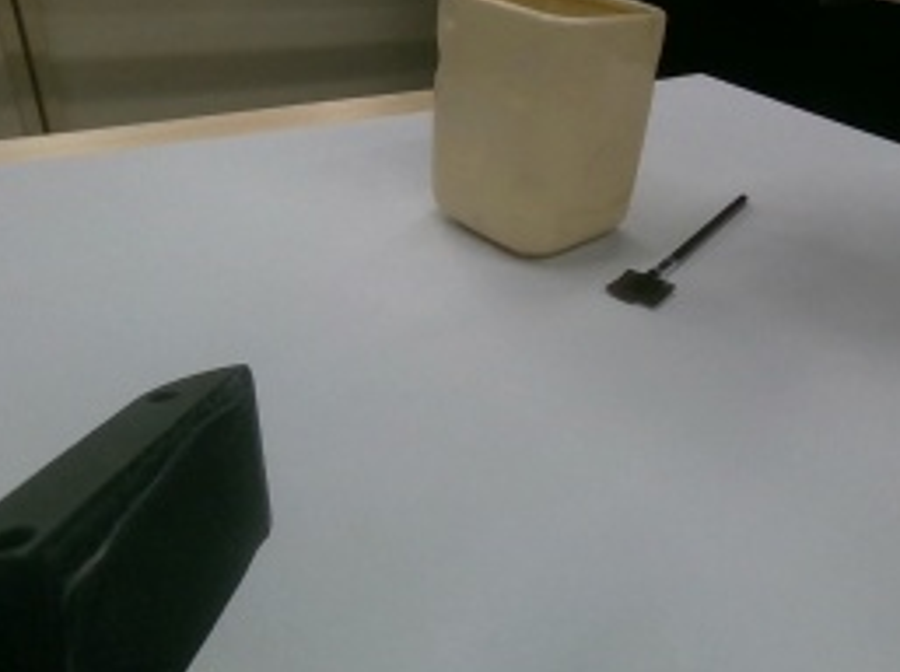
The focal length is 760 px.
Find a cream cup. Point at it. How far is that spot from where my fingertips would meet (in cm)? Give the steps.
Where the fingertips would meet: pixel (612, 394), depth ≈ 11.4 cm
Cream cup: pixel (548, 110), depth ≈ 31.8 cm
Ahead = object depth − fingertip depth = 31.8 − 11.4 = 20.4 cm
Right of the fingertips ≈ -1.0 cm
Down from the fingertips ≈ -10.5 cm
Straight-line distance = √(ahead² + right² + down²) = √(20.4² + (-1.0)² + (-10.5)²) = 23.0 cm
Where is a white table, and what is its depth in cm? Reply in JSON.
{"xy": [239, 306], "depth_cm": 30.0}
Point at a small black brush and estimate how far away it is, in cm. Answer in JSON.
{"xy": [674, 253], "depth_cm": 38.1}
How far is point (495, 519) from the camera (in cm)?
22.3
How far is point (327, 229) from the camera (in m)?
0.364
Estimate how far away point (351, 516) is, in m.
0.217
